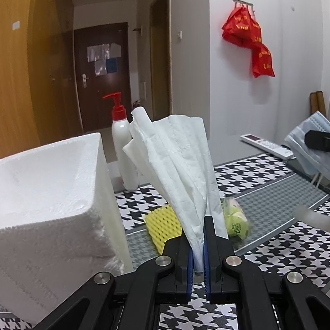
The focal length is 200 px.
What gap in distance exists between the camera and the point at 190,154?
133 mm

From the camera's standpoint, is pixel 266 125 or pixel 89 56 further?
pixel 89 56

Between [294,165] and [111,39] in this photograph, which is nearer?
[294,165]

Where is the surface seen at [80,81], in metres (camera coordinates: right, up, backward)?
(-1.641, 1.543, -3.243)

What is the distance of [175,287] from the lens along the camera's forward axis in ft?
0.221

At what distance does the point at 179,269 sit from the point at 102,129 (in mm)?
3867

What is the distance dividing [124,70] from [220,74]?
2.697 meters

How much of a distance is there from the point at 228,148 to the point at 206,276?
531 millimetres

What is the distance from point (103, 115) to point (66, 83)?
4.317ft

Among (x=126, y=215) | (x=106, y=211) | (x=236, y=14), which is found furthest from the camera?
(x=236, y=14)

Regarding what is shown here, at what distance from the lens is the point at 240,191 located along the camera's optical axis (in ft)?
1.219

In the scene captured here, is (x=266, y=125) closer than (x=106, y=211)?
No

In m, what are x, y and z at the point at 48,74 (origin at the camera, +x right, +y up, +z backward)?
(-1.121, 0.830, -1.465)

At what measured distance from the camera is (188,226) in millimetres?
93

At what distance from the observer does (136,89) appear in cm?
366.4

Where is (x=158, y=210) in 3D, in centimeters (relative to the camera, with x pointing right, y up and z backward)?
(-1.1, -7.0, -30.2)

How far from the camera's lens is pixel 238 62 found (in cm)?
130.1

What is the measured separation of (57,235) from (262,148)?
55.8 centimetres

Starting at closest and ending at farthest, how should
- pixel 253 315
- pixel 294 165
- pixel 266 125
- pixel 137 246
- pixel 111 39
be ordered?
pixel 253 315
pixel 137 246
pixel 294 165
pixel 266 125
pixel 111 39

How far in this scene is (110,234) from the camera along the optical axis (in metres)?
0.143

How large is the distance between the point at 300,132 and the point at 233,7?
59.88 inches

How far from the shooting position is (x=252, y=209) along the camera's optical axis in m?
0.321

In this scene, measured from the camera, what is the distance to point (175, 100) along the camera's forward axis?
2.008m
